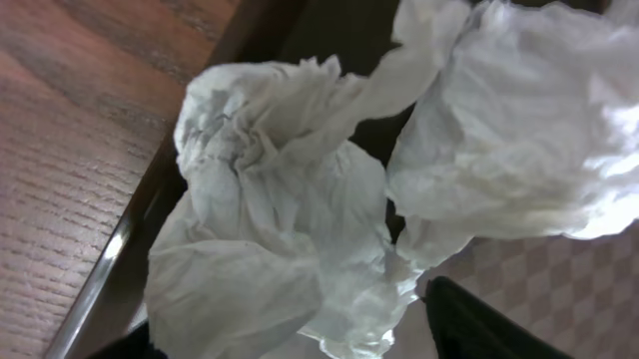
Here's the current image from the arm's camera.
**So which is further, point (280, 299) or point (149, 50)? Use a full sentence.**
Out of point (280, 299) and point (149, 50), the one further from the camera is point (149, 50).

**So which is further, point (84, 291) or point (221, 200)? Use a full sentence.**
Out of point (84, 291) and point (221, 200), the one further from the camera is point (84, 291).

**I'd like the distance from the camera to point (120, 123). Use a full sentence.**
The camera is separated from point (120, 123) by 9.3 cm.

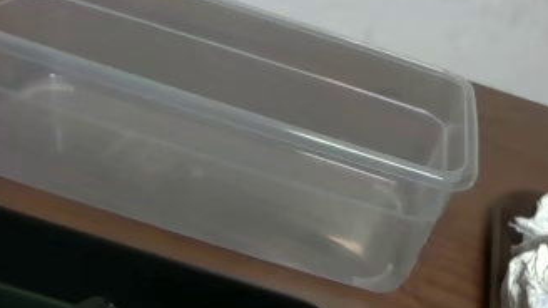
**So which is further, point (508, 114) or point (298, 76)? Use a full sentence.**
Out of point (508, 114) and point (298, 76), the one further from the camera is point (508, 114).

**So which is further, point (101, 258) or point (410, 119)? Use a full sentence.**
Out of point (101, 258) and point (410, 119), the one further from the camera is point (410, 119).

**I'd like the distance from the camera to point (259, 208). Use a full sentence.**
The camera is separated from point (259, 208) by 31.4 cm.

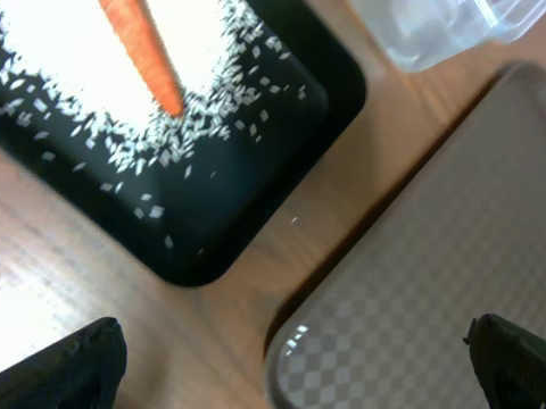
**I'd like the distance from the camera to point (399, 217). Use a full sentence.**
The camera is separated from point (399, 217) by 30.2 cm.

